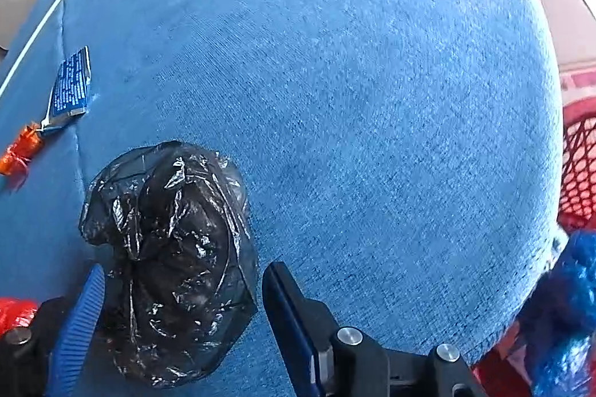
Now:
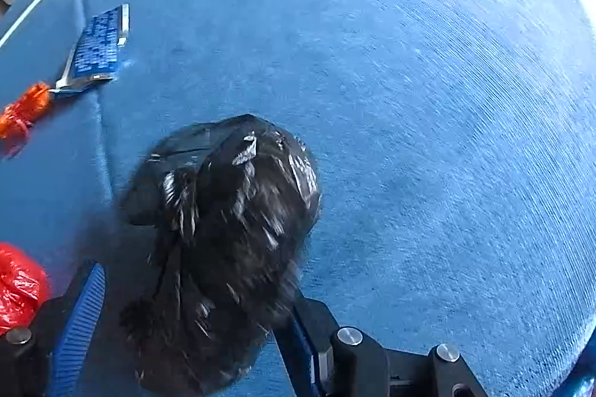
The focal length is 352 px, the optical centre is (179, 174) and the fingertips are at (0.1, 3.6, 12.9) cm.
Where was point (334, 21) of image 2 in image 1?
[245, 30]
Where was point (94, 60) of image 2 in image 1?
[68, 99]
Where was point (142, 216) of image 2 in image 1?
[99, 238]
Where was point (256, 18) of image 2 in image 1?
[186, 39]
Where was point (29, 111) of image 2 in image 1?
[25, 149]
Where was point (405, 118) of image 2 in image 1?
[299, 106]
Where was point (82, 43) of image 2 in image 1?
[57, 85]
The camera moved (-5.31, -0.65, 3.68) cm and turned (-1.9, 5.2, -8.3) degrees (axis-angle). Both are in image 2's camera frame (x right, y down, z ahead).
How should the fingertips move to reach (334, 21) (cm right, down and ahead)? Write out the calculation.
Match in image 1: (245, 30)
Lens distortion: too large to triangulate
Depth by eye ~ 17.8 cm
Right of the camera ~ 9.0 cm
Down from the camera ~ -9.0 cm
Offset = (right, down, depth) - fingertips = (9.0, -9.0, 17.8) - (0.1, 3.6, 12.9) = (8.9, -12.6, 4.9) cm
If I closed now, would that point be between the fingertips? no
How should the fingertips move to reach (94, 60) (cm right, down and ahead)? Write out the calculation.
Match in image 1: (68, 99)
Lens distortion: small
Corrected for the turn = (68, 99) rotated by (1.9, -5.2, 8.3) degrees = (44, 66)
Disparity in x = 44 - 94 = -50 px
Pixels from centre = 44 - 179 = -135 px
Depth = (focal length * move right - pixels from centre * move ahead) / disparity = (352 * (-5.31) - (-135) * 3.68) / (-50) = (-1869.12 - (-496.8)) / (-50) = -1372.32 / (-50) = 27.4 cm
Right of the camera ~ -7.0 cm
Down from the camera ~ -9.4 cm
Offset = (right, down, depth) - fingertips = (-7.0, -9.4, 27.4) - (0.1, 3.6, 12.9) = (-7.1, -13.0, 14.5) cm
If I closed now, would that point be between the fingertips? no
